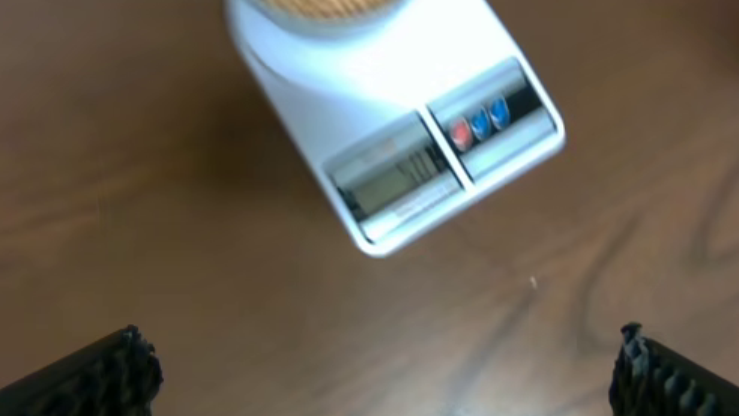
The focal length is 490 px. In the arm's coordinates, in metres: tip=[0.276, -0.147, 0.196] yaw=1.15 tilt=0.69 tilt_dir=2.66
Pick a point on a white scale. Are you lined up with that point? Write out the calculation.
White scale: at (412, 104)
Going straight down, the gripper lands at: (367, 327)
Error right in the picture: about 0.025 m
Error up in the picture: about 0.134 m
Picture right, in the arm's axes = (cos(yaw), sin(yaw)) = (cos(1.15), sin(1.15)) = (0.408, 0.913)
Picture up, in the arm's axes = (-sin(yaw), cos(yaw)) = (-0.913, 0.408)
Move = error right * picture right + error up * picture up = 0.025 * (0.408, 0.913) + 0.134 * (-0.913, 0.408) = (-0.112, 0.077) m
New position = tip + move = (0.276, -0.147) + (-0.112, 0.077) = (0.164, -0.070) m
Length of the move = sqrt((-0.112)^2 + 0.077^2) = 0.136 m
Lined up (within 0.02 m)? 0.136 >= 0.02, so no
